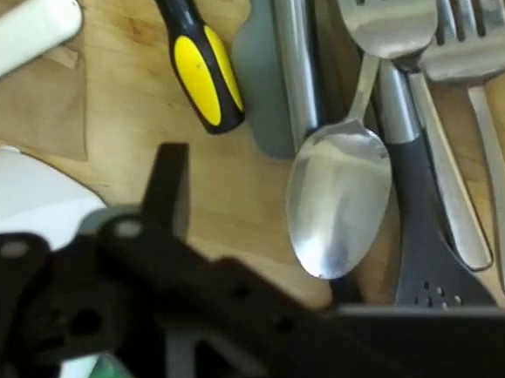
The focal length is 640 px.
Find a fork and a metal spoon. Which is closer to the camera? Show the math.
Fork: at (469, 56), depth: about 29.5 cm
Metal spoon: at (337, 193), depth: about 33.1 cm
Depths: 29.5 < 33.1
Answer: fork
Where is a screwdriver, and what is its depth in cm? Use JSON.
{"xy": [198, 51], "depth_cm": 32.8}
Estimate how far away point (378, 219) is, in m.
0.336
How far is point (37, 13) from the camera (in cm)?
36.1
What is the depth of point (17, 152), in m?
0.424
